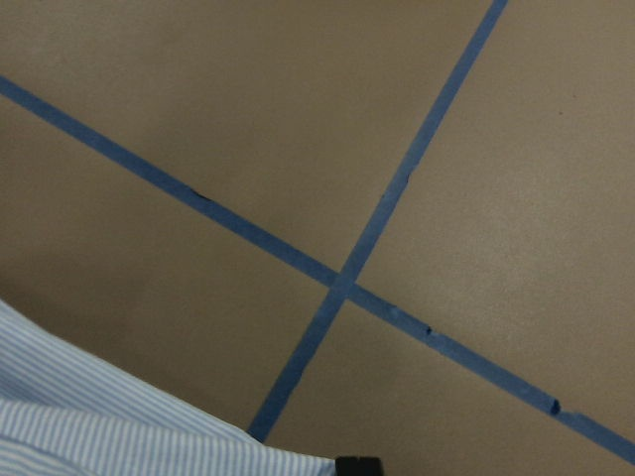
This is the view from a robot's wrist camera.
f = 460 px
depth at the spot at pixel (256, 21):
12 in
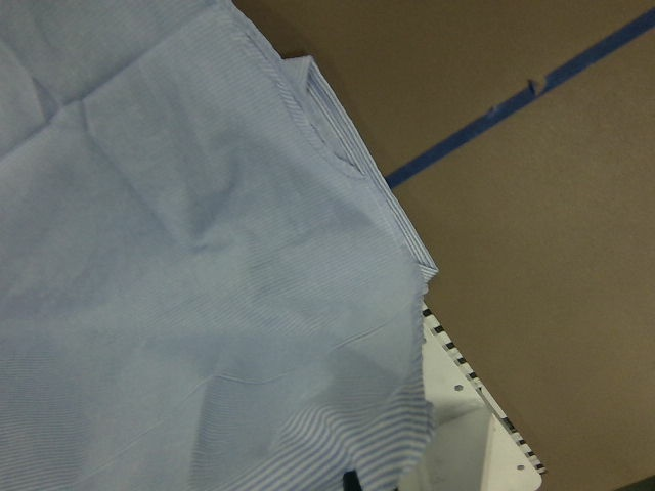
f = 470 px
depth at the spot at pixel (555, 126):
12 in
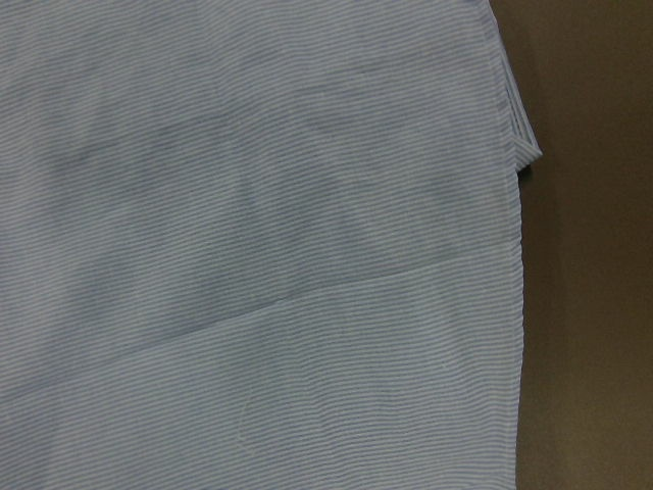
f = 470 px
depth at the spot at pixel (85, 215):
10 in
